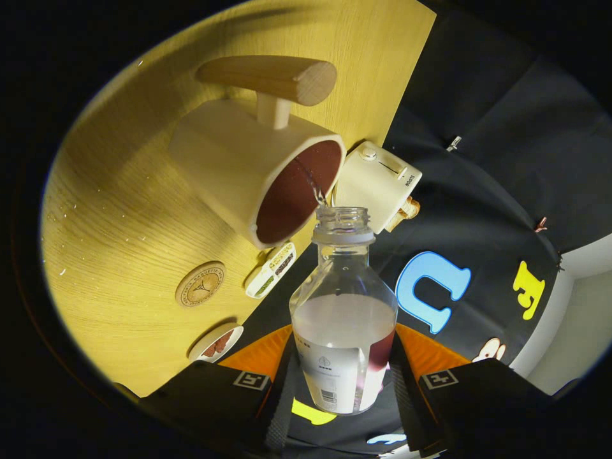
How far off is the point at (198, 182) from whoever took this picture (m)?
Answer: Close to 0.098 metres.
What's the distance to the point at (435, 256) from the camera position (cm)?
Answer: The depth is 69.7 centimetres.
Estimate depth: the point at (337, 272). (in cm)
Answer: 10.1 centimetres.
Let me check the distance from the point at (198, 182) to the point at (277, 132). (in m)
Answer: Around 0.051 metres.
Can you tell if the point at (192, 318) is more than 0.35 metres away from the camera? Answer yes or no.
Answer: No
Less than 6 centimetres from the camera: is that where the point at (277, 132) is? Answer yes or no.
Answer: No
